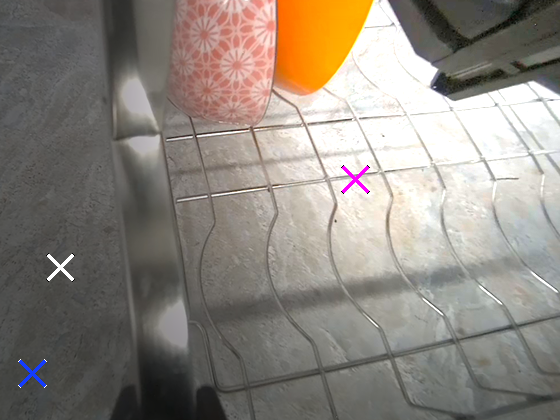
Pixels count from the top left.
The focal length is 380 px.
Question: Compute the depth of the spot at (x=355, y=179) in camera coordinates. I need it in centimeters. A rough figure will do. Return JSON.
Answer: {"answer_cm": 30}

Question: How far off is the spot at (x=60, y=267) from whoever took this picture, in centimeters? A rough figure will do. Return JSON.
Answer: {"answer_cm": 20}

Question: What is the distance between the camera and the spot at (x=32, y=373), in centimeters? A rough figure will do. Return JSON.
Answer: {"answer_cm": 18}

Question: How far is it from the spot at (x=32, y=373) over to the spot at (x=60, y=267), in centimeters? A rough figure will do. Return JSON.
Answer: {"answer_cm": 5}

